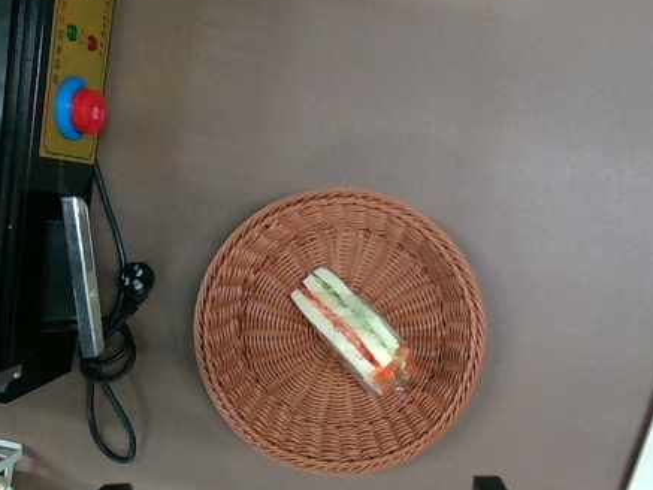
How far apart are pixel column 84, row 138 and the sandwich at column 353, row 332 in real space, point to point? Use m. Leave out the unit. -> 0.329
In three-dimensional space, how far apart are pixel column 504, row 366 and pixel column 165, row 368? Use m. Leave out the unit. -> 0.377
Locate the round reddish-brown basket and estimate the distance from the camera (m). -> column 272, row 378, 0.623 m
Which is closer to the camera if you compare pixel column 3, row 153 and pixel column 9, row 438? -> pixel column 3, row 153
